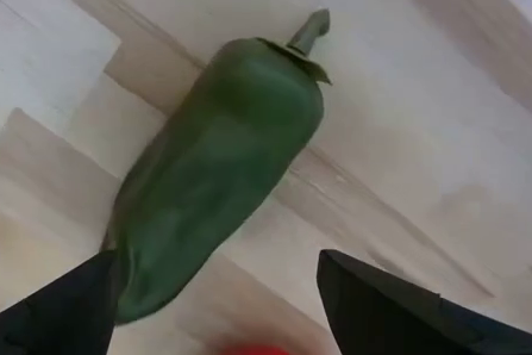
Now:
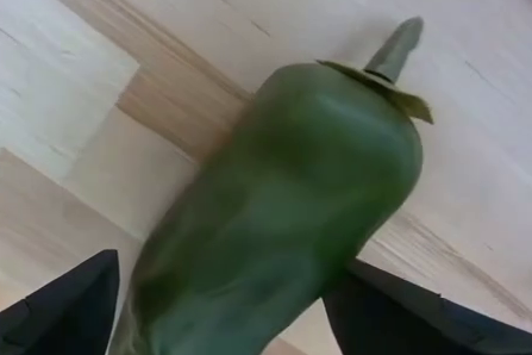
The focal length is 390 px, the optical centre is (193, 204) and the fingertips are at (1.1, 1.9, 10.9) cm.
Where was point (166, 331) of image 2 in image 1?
[137, 240]
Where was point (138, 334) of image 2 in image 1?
[117, 242]
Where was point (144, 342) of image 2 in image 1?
[122, 249]
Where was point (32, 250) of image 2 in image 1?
[36, 190]
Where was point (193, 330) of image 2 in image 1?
[158, 238]
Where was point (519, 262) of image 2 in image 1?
[419, 200]
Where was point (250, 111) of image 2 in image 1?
[201, 72]
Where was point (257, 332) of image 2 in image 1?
[207, 236]
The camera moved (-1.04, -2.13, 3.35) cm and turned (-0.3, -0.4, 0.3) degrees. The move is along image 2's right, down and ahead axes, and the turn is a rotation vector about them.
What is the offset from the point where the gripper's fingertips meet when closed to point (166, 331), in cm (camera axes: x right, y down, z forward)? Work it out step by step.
In image 1: (137, 240)
Lens distortion: small
With the camera's turn undone = (137, 240) rotated by (0.3, 0.4, -0.3) degrees = (140, 238)
Disparity in y = 238 − 331 = -93 px
Pixels from centre = 238 − 204 = 34 px
Depth = (focal length × move down − pixels from centre × move ahead) / disparity = (390 × (-2.13) − 34 × 3.35) / (-93) = (-830.7 − 113.9) / (-93) = -944.6 / (-93) = 10.2 cm
Right of the camera = (x − centre x) × depth / focal length = (166 − 193) × 10.2 / 390 = -0.7 cm
Down from the camera = (y − centre y) × depth / focal length = (331 − 204) × 10.2 / 390 = 3.3 cm
From the fingertips = (right, down, depth) − fingertips = (-0.7, 3.3, 10.2) − (1.1, 1.9, 10.9) = (-1.8, 1.4, -0.7) cm
Would the fingertips close on that exact spot? maybe
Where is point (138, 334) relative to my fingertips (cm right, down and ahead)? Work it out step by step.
In image 1: (117, 242)
Lens distortion: small
With the camera's turn undone = (117, 242) rotated by (0.3, 0.4, -0.3) degrees = (120, 240)
Disparity in y = 240 − 334 = -94 px
Pixels from centre = 240 − 204 = 36 px
Depth = (focal length × move down − pixels from centre × move ahead) / disparity = (390 × (-2.13) − 36 × 3.35) / (-94) = (-830.7 − 120.6) / (-94) = -951.3 / (-94) = 10.1 cm
Right of the camera = (x − centre x) × depth / focal length = (138 − 193) × 10.1 / 390 = -1.4 cm
Down from the camera = (y − centre y) × depth / focal length = (334 − 204) × 10.1 / 390 = 3.4 cm
From the fingertips = (right, down, depth) − fingertips = (-1.4, 3.4, 10.1) − (1.1, 1.9, 10.9) = (-2.5, 1.5, -0.8) cm
Would the fingertips close on that exact spot? maybe
